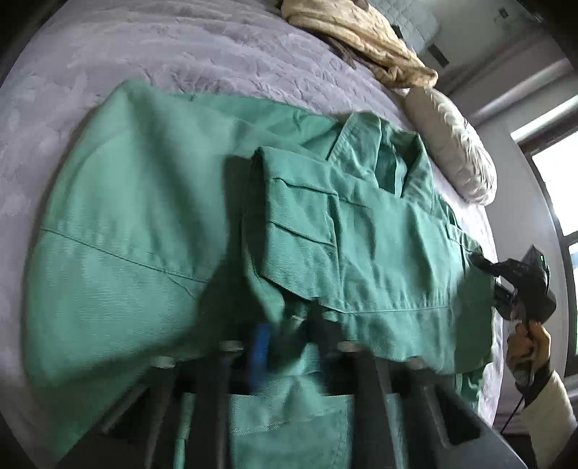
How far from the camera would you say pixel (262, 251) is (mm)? 120 mm
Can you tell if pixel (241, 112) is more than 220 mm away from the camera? No
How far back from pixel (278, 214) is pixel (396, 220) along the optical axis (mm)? 65 mm
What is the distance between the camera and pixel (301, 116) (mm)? 176 mm
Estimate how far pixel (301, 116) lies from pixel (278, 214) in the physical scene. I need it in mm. 113 mm
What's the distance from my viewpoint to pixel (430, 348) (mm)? 180 mm
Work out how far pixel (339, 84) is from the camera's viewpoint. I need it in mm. 291 mm
